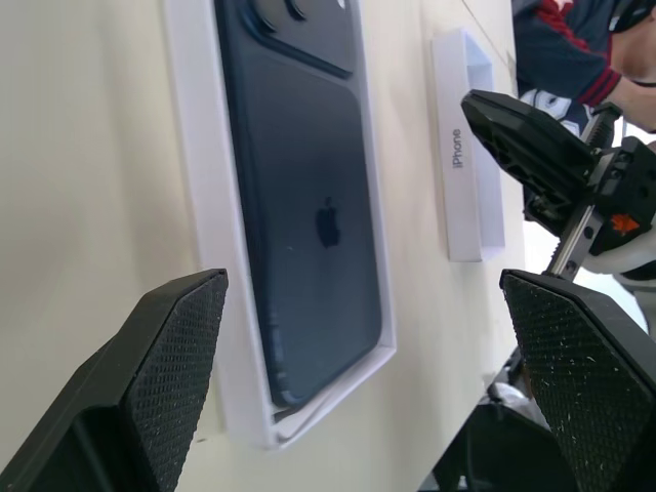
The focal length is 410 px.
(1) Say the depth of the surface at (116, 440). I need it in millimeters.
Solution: 57 mm
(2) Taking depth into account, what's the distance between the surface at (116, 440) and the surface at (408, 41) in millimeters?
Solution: 319 mm
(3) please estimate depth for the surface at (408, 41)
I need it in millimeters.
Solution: 302 mm
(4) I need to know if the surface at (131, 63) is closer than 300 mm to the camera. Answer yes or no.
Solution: yes
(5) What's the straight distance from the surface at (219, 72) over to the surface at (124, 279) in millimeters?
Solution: 66 mm
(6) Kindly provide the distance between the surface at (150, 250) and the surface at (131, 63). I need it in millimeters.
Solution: 54 mm
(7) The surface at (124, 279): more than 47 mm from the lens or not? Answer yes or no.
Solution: yes
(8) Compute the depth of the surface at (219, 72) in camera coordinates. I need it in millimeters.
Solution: 120 mm
